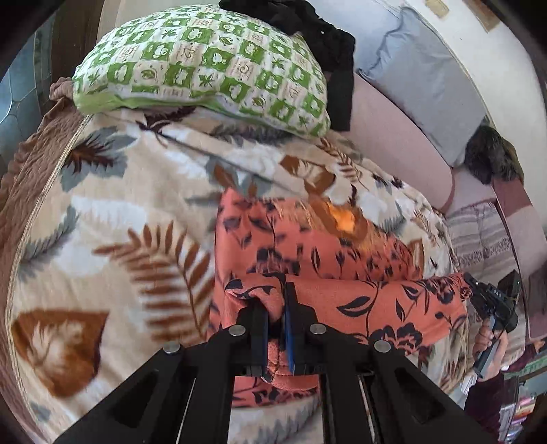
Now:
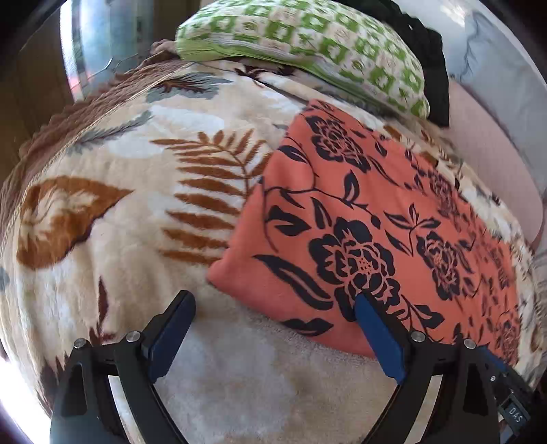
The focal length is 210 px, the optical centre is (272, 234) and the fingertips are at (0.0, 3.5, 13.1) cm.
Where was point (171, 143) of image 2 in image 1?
[111, 250]
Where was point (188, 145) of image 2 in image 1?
[126, 250]
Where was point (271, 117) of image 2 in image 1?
[182, 190]
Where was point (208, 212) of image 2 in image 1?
[172, 313]
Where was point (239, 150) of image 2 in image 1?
[168, 246]
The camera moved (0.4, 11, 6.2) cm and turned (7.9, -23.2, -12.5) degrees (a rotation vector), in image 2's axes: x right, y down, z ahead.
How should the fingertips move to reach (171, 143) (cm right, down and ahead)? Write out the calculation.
In image 1: (111, 250)
Lens distortion: too large to triangulate
Estimated depth ≈ 18.2 cm
Right of the camera ≈ -10.3 cm
Down from the camera ≈ -9.3 cm
From the fingertips = (right, down, depth) − fingertips = (-10.3, -9.3, 18.2) − (0.0, 3.5, 13.1) = (-10.3, -12.8, 5.1) cm
If I closed now, would that point be between the fingertips? no
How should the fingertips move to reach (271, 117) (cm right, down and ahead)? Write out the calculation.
In image 1: (182, 190)
Lens distortion: too large to triangulate
Estimated depth ≈ 23.2 cm
Right of the camera ≈ -0.1 cm
Down from the camera ≈ -14.5 cm
From the fingertips = (right, down, depth) − fingertips = (-0.1, -14.5, 23.2) − (0.0, 3.5, 13.1) = (-0.1, -18.0, 10.1) cm
If I closed now, would that point be between the fingertips? no
